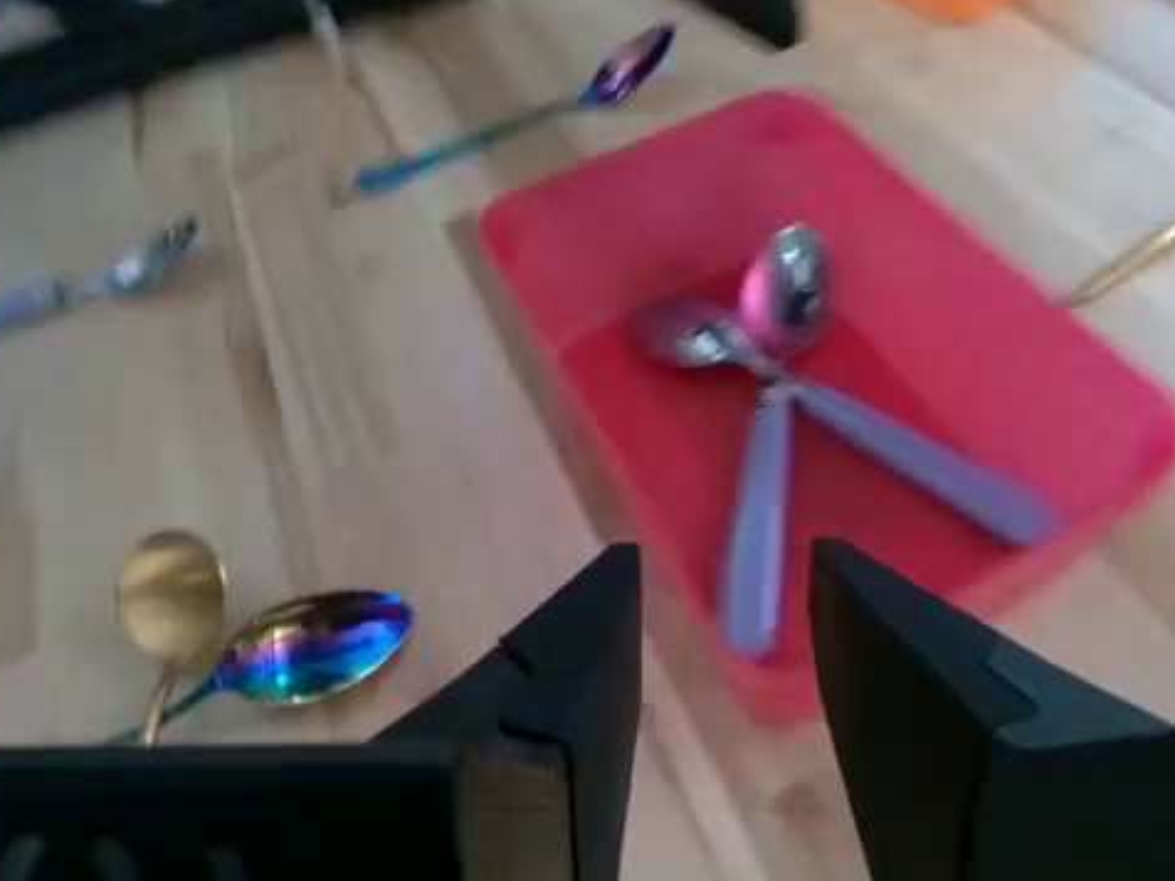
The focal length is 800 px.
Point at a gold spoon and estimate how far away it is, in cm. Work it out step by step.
Location: (174, 573)
Edges: (132, 637), (215, 637)
Size in pixels = 215 - 132 = 83 px
Real size ≈ 2.4 cm
Depth = focal length × real size / size in pixels = 800 × 2.4 / 83 = 23.1 cm
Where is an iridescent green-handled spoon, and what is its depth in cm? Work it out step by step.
Location: (309, 647)
Edges: (197, 686), (412, 614)
Size in pixels = √((412 - 197)² + (686 - 614)²) = 227 px
Real size ≈ 6.9 cm
Depth = focal length × real size / size in pixels = 800 × 6.9 / 227 = 24.3 cm
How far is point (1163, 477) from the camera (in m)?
0.179
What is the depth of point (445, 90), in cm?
43.0
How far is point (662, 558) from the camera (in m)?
0.255
